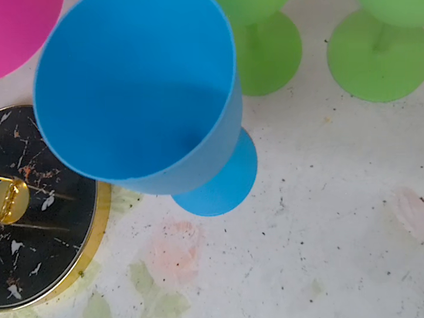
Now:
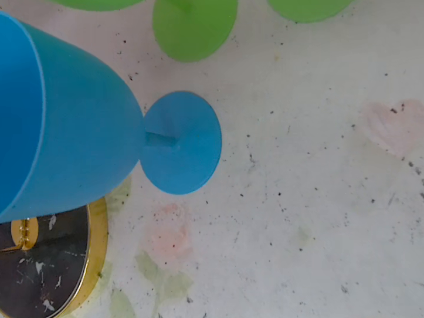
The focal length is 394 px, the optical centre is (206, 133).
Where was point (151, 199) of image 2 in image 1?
[164, 211]
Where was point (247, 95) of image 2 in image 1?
[291, 143]
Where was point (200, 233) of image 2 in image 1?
[210, 259]
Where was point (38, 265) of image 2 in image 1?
[15, 245]
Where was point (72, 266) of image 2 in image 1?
[59, 256]
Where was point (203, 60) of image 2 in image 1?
[254, 96]
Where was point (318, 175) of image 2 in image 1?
[342, 236]
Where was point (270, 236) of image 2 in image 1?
[283, 280]
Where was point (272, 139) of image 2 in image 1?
[306, 191]
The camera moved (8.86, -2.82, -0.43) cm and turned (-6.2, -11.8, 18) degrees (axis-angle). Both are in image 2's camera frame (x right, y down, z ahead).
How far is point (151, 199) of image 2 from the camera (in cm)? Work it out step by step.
Same point in image 1: (164, 211)
Lens distortion: small, but non-square pixels can throw off triangulation
Depth by eye ≈ 31.5 cm
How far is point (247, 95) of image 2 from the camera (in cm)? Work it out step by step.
Same point in image 1: (291, 143)
Lens distortion: small
Without the rotation = (291, 143) rotated by (6.2, 11.8, -18) degrees = (373, 58)
Shift in x = 373 - 247 = 126 px
Pixels from centre = 373 - 206 = 167 px
Depth = (focal length * move right - pixels from centre * move ahead) / shift = (394 * 8.86 - 167 * (-0.43)) / 126 = (3490.84 - (-71.81)) / 126 = 3562.65 / 126 = 28.3 cm
